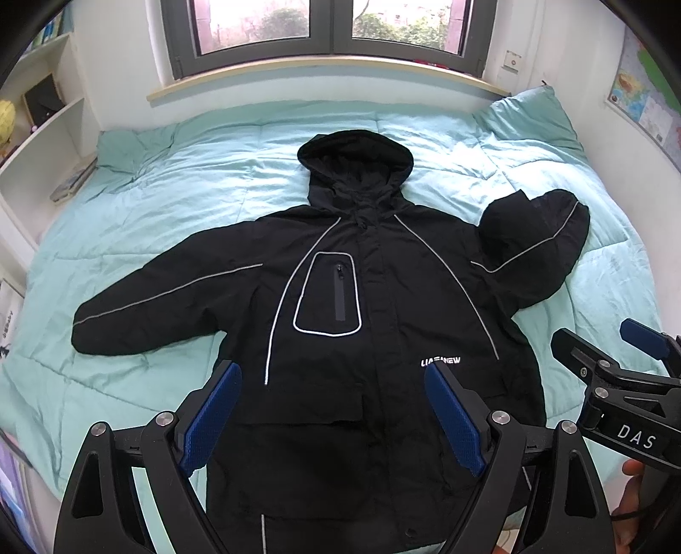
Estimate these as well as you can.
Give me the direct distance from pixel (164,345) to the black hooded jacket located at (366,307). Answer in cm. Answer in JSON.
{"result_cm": 37.2}
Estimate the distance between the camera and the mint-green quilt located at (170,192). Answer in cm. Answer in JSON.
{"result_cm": 59.5}
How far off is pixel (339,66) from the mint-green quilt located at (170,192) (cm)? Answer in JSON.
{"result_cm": 66.7}
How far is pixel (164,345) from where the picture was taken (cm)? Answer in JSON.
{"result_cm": 39.2}
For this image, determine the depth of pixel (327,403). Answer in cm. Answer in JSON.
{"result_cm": 34.5}
